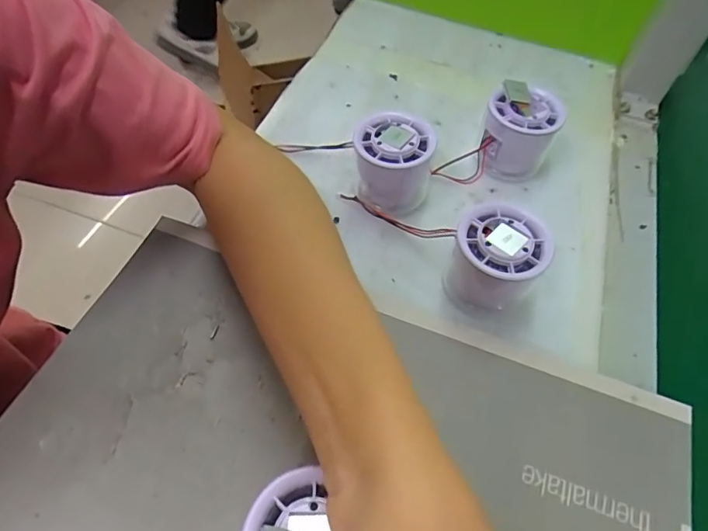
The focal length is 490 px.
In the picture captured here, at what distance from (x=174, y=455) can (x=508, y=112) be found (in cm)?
32.2

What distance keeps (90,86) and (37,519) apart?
219 millimetres

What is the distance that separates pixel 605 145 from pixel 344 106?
0.775 ft

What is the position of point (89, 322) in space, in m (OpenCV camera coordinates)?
(-0.165, 0.036, 0.303)

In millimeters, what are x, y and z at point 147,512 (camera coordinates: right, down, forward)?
(-105, 126, 247)

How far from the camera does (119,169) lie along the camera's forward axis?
0.271 m

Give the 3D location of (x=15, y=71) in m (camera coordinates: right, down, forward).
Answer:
(-0.153, -0.087, 0.219)

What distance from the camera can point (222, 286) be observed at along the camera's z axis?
32.8 cm

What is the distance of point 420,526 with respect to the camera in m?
0.137

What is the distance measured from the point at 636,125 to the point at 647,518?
0.354m

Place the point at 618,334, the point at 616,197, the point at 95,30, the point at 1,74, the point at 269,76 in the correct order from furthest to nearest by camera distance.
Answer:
the point at 269,76
the point at 616,197
the point at 618,334
the point at 95,30
the point at 1,74

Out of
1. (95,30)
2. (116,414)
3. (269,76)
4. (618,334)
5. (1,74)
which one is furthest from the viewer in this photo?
(269,76)

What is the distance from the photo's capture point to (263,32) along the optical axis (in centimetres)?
204.5

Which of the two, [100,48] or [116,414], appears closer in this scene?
[100,48]

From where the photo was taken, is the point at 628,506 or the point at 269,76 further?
the point at 269,76

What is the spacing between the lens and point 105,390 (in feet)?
0.919

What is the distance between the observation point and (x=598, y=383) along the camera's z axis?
0.296 metres

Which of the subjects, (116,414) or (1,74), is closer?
(1,74)

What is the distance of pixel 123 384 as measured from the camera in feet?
0.924

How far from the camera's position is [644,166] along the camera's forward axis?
425 mm

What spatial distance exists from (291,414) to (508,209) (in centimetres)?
18.3

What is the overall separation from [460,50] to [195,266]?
0.369 metres

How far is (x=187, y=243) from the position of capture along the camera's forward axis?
0.341 m
